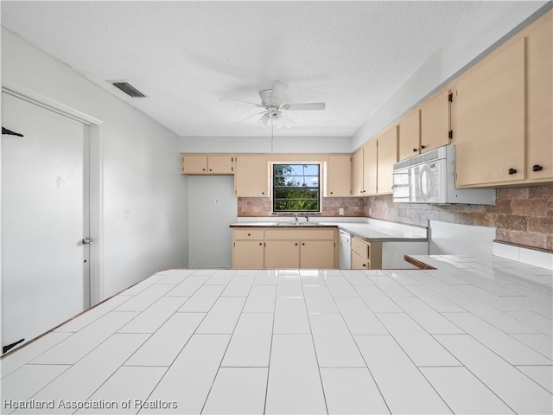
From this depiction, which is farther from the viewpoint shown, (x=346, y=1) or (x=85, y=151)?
(x=85, y=151)

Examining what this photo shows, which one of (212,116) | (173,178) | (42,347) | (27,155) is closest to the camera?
(42,347)

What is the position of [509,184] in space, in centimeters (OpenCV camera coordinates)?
(125, -12, 133)

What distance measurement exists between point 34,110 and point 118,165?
891 mm

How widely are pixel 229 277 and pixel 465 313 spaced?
39.8 inches

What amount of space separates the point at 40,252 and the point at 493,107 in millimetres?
3139

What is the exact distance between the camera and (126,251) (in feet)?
9.16

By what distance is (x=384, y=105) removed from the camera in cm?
279

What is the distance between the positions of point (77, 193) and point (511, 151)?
3139mm

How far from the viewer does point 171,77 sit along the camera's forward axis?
7.29 feet

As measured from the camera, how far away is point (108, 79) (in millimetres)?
2256

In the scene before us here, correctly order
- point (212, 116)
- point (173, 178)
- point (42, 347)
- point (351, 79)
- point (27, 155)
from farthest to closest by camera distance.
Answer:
point (173, 178)
point (212, 116)
point (351, 79)
point (27, 155)
point (42, 347)

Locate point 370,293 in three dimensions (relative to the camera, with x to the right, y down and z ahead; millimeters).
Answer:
(398, 365, 1055)

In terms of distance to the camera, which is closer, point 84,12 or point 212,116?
point 84,12

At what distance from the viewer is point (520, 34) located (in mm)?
1200

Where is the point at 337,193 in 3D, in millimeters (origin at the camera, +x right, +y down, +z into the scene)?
(1038, -243, 4230)

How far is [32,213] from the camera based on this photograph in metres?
1.81

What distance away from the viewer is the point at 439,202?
5.80ft

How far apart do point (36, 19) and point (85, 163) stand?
45.0 inches

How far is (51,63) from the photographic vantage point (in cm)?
189

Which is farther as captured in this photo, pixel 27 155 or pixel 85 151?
pixel 85 151

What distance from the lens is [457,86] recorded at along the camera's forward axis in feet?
5.41

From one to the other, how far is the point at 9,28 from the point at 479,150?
303cm
